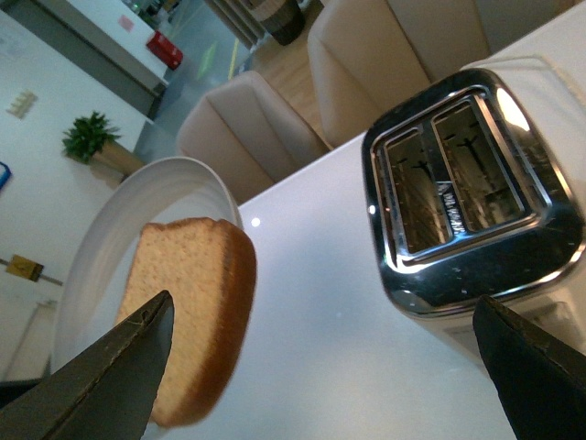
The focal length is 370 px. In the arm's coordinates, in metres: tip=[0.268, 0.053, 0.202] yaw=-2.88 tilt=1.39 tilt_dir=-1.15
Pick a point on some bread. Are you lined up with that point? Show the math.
Bread: at (197, 312)
Going straight down, the gripper lands: below the image
Gap right in the image ≈ -0.085 m
Gap up in the image ≈ 0.040 m
Image right, in the arm's axes = (cos(yaw), sin(yaw)) = (cos(-2.88), sin(-2.88)) = (-0.966, -0.259)
Image up, in the arm's axes = (-sin(yaw), cos(yaw)) = (0.259, -0.966)
Move = gap right · image right + gap up · image up = -0.085 · (-0.966, -0.259) + 0.040 · (0.259, -0.966) = (0.092, -0.017) m
Goal = tip + move = (0.268, 0.053) + (0.092, -0.017) = (0.360, 0.036) m
Length of the move = √(0.092² + (-0.017)²) = 0.094 m
Lined up (within 0.02 m)? 0.094 ≥ 0.02, so no
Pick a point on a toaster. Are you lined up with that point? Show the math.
Toaster: at (471, 210)
Going straight down, the gripper lands: below the image
Gap right in the image ≈ 0.032 m
Gap up in the image ≈ 0.169 m
Image right, in the arm's axes = (cos(yaw), sin(yaw)) = (cos(-2.88), sin(-2.88)) = (-0.966, -0.259)
Image up, in the arm's axes = (-sin(yaw), cos(yaw)) = (0.259, -0.966)
Move = gap right · image right + gap up · image up = 0.032 · (-0.966, -0.259) + 0.169 · (0.259, -0.966) = (0.013, -0.172) m
Goal = tip + move = (0.268, 0.053) + (0.013, -0.172) = (0.281, -0.119) m
Length of the move = √(0.013² + (-0.172)²) = 0.172 m
Lined up (within 0.02 m)? 0.172 ≥ 0.02, so no
